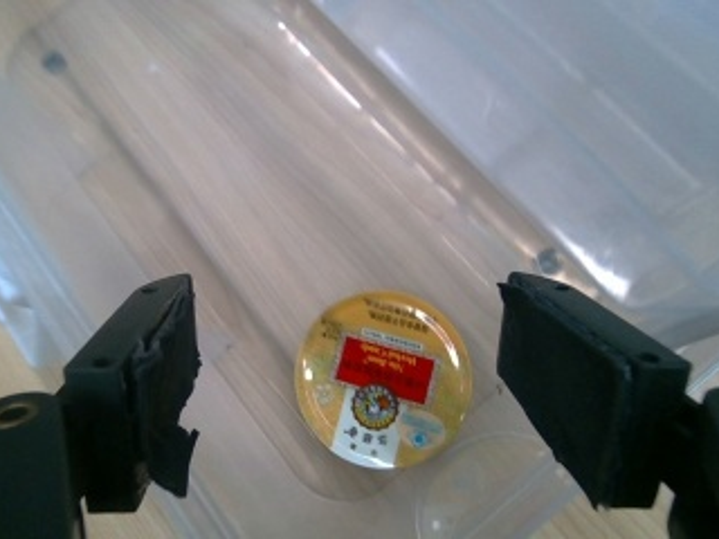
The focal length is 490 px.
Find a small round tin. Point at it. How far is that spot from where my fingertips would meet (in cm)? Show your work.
Where the fingertips would meet: at (345, 298), depth ≈ 11.2 cm
Small round tin: at (383, 378), depth ≈ 19.1 cm
Ahead = object depth - fingertip depth = 19.1 - 11.2 = 7.9 cm
Right of the fingertips ≈ 2.1 cm
Down from the fingertips ≈ 3.6 cm
Distance = √(ahead² + right² + down²) = √(7.9² + 2.1² + 3.6²) = 8.9 cm
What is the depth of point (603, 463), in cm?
7.1
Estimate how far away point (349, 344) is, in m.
0.20
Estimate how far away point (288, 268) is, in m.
0.23
